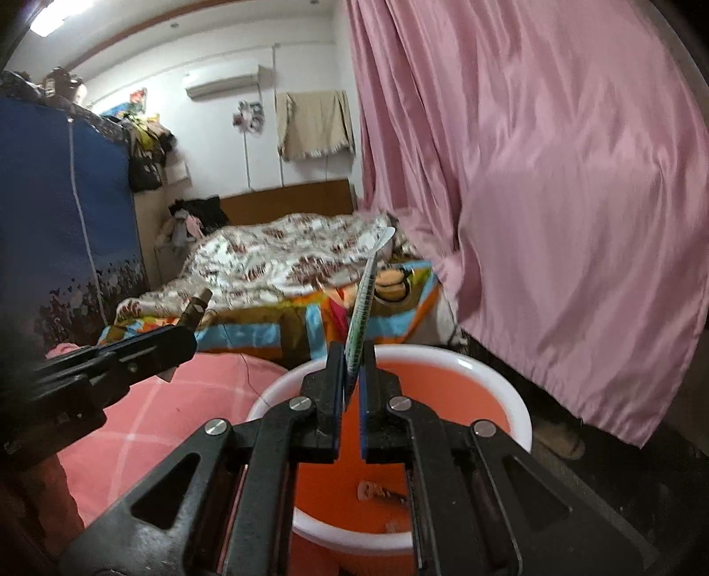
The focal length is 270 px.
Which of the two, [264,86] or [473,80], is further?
[264,86]

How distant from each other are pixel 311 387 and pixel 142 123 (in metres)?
2.824

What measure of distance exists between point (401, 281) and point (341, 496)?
56.7 cm

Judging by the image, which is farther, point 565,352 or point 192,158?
point 192,158

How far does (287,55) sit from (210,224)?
6.848 ft

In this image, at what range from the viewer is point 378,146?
1.560m

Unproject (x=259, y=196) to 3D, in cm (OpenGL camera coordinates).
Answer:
(-88.3, 83.5, -248.6)

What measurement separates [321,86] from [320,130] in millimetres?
604

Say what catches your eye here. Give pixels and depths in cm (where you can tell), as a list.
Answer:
- packet (364, 305)
- pink cloth (186, 399): 24.3 cm
- scrap (379, 490): 37.8 cm
- blue wardrobe (58, 221)
- bucket (510, 390): 24.0 cm
- bed (284, 261): 98.5 cm

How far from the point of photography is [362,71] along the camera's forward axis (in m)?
1.440

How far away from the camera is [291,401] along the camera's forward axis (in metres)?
0.078

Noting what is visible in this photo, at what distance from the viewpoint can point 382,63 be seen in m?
1.127

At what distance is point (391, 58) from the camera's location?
102.1 centimetres

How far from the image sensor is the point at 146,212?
1830mm

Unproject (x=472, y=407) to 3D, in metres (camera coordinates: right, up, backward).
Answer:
(0.150, -0.153, -0.281)

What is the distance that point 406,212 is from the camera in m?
1.360

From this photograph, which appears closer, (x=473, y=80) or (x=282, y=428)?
(x=282, y=428)

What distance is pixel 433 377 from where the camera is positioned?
1.093ft
